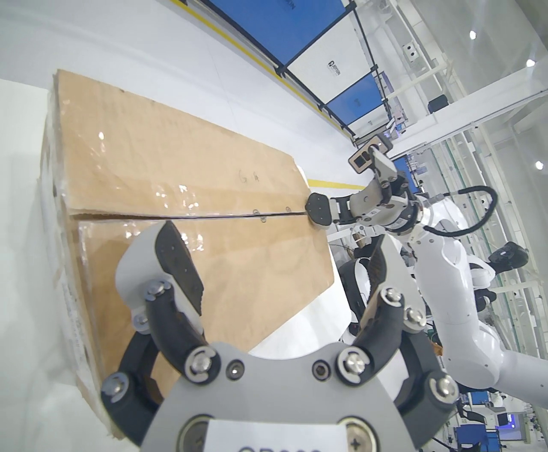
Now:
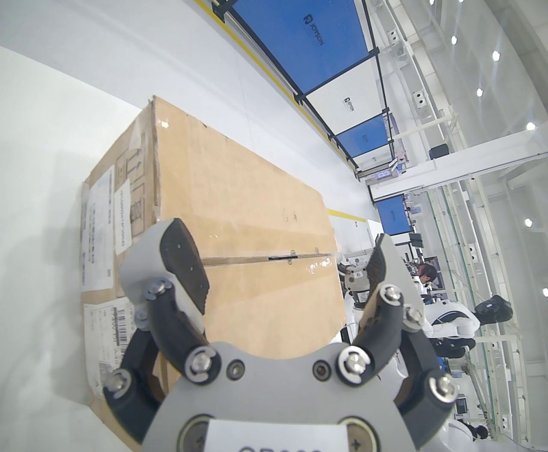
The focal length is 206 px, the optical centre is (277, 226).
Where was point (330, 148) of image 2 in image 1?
[322, 118]
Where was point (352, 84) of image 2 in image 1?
[334, 46]
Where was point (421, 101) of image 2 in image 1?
[412, 53]
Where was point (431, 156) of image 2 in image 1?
[430, 110]
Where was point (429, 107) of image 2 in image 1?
[422, 59]
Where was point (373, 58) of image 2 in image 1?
[351, 14]
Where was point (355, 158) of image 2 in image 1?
[350, 125]
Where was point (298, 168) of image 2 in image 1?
[291, 145]
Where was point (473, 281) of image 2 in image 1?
[488, 233]
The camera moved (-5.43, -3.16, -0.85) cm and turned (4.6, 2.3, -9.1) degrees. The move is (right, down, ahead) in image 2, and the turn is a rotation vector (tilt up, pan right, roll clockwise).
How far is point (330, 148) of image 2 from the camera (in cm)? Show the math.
Match in image 1: (322, 118)
Lens distortion: small
Corrected for the turn = (322, 118) rotated by (-4.6, -2.3, 9.1) degrees = (326, 146)
Parallax in x = 326 - 330 = -4 px, too small to triangulate
Depth: about 377.3 cm
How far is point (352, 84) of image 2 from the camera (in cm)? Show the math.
Match in image 1: (334, 46)
Lens distortion: too large to triangulate
Depth: about 266.9 cm
